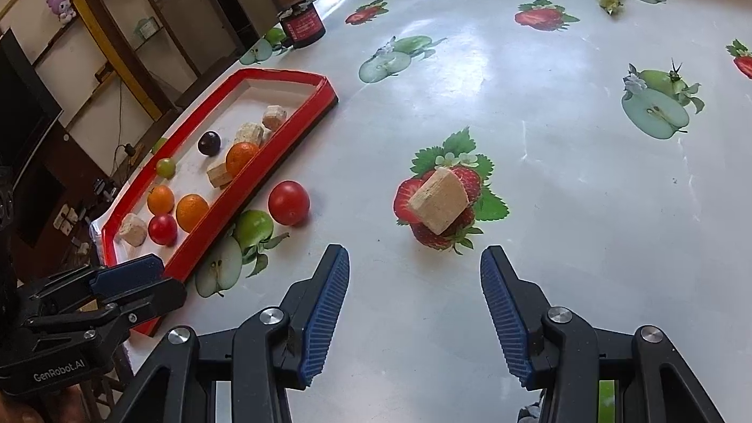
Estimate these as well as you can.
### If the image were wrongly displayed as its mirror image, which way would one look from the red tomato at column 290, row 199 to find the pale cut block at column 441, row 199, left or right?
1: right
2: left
2: left

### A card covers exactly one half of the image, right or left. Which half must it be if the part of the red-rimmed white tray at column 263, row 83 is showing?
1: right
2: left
1: right

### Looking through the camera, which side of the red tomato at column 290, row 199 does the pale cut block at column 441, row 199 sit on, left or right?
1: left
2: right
2: right

